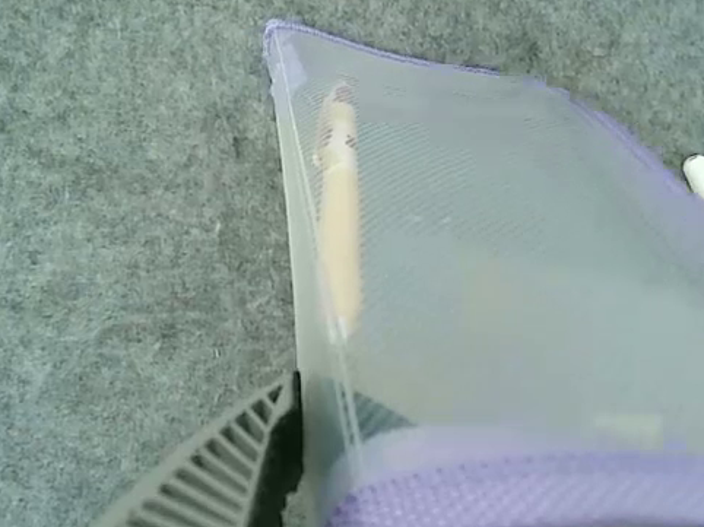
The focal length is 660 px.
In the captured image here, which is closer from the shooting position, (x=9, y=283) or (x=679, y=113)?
(x=9, y=283)

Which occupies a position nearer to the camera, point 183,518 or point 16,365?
point 183,518

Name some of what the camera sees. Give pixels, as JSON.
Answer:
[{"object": "clear mesh pouch", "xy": [535, 299]}, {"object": "yellow pencil", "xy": [338, 213]}]

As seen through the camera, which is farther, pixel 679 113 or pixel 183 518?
pixel 679 113

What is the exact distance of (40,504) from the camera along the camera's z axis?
0.244 m

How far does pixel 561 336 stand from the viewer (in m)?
0.201

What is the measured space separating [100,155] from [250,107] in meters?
0.059

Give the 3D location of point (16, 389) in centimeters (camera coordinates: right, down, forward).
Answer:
(-12.2, 4.6, 24.1)

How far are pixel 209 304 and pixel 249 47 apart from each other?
10.1cm

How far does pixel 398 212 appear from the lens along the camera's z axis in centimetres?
22.3

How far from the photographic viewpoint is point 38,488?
243 millimetres

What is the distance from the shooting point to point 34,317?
0.794ft

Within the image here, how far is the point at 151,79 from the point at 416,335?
143 mm

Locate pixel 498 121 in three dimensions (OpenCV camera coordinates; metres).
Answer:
(0.059, -0.056, 0.265)

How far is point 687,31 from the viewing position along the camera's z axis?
0.308 meters

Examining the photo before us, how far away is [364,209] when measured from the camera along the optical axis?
0.218 meters

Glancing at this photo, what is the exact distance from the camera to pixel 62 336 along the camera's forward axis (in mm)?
244

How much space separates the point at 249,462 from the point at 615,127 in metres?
0.253
